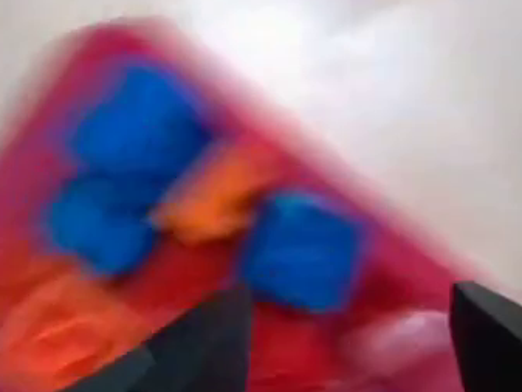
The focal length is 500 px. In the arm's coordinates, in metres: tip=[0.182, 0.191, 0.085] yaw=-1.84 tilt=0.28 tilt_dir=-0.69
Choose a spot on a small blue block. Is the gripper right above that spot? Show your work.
Small blue block: pixel (305, 240)
Where the gripper would land: (322, 258)
Gap right in the picture ≈ -0.005 m
Gap up in the picture ≈ 0.005 m
Picture right, in the arm's axes = (cos(yaw), sin(yaw)) = (cos(-1.84), sin(-1.84)) = (-0.266, -0.964)
Picture up, in the arm's axes = (-sin(yaw), cos(yaw)) = (0.964, -0.266)
Move = gap right × picture right + gap up × picture up = -0.005 × (-0.266, -0.964) + 0.005 × (0.964, -0.266) = (0.006, 0.003) m
Target = tip + move = (0.182, 0.191) + (0.006, 0.003) = (0.188, 0.194) m
Distance to move = √(0.006² + 0.003²) = 0.007 m
Lined up (within 0.02 m)? 0.007 < 0.02, so yes
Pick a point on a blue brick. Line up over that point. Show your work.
Blue brick: pixel (143, 134)
Where the gripper would land: (322, 258)
Gap right in the picture ≈ -0.050 m
Gap up in the picture ≈ 0.036 m
Picture right, in the arm's axes = (cos(yaw), sin(yaw)) = (cos(-1.84), sin(-1.84)) = (-0.266, -0.964)
Picture up, in the arm's axes = (-sin(yaw), cos(yaw)) = (0.964, -0.266)
Move = gap right × picture right + gap up × picture up = -0.050 × (-0.266, -0.964) + 0.036 × (0.964, -0.266) = (0.048, 0.039) m
Target = tip + move = (0.182, 0.191) + (0.048, 0.039) = (0.230, 0.230) m
Distance to move = √(0.048² + 0.039²) = 0.062 m
Lined up before moving (within 0.02 m)? 0.062 ≥ 0.02, so no
